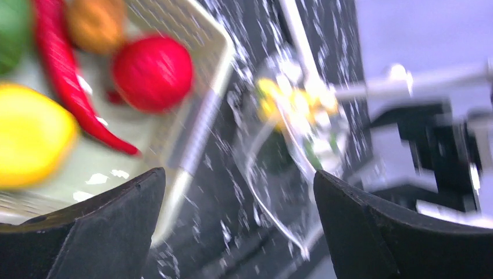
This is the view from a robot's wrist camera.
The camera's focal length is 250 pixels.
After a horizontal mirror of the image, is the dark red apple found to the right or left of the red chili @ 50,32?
Left
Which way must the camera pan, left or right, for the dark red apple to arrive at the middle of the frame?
Left
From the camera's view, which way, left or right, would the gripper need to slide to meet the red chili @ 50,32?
Left
